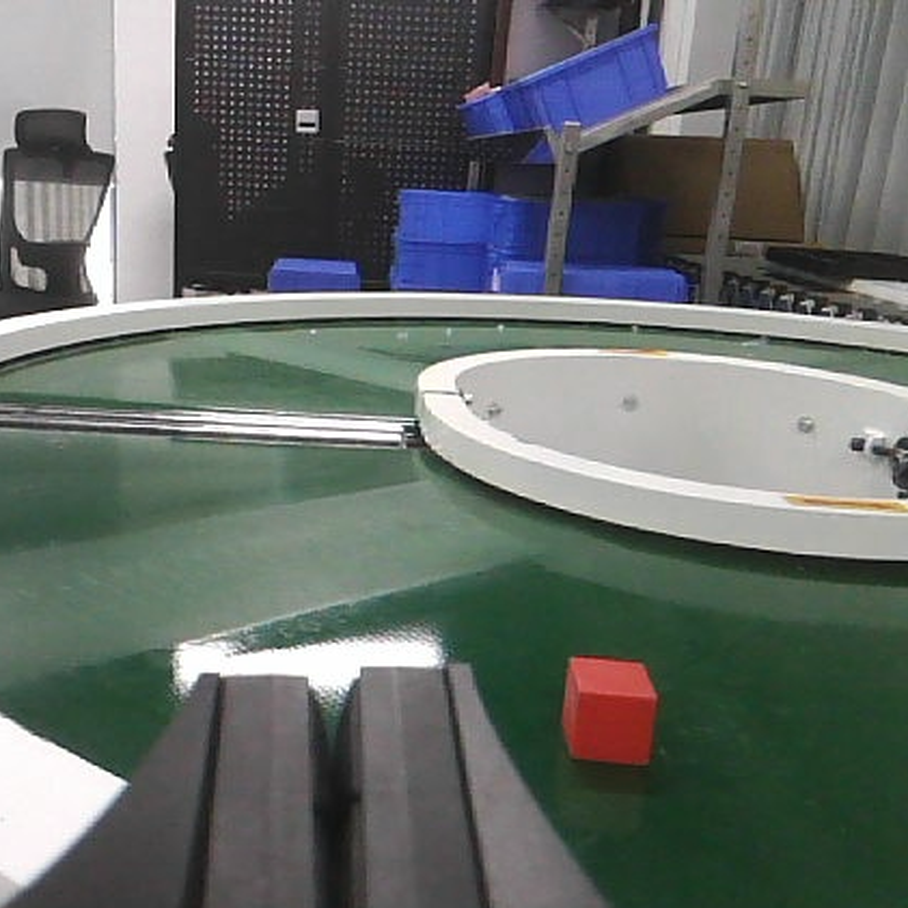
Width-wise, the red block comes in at 1.6in.
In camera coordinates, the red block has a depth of 19.0in.
